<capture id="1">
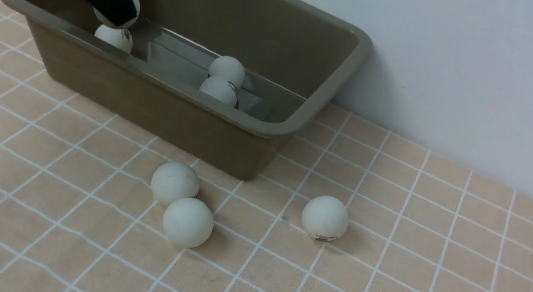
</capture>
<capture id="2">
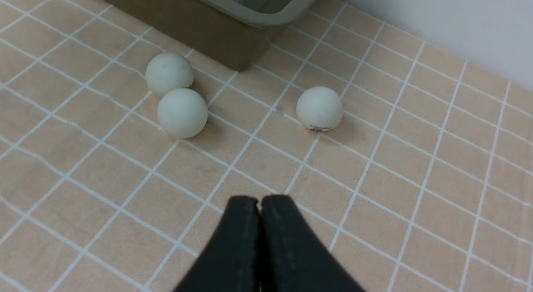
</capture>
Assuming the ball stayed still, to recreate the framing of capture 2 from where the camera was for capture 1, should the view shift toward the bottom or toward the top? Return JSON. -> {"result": "toward the bottom"}
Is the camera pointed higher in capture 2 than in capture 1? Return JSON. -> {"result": "no"}
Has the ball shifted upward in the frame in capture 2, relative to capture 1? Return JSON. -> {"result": "yes"}
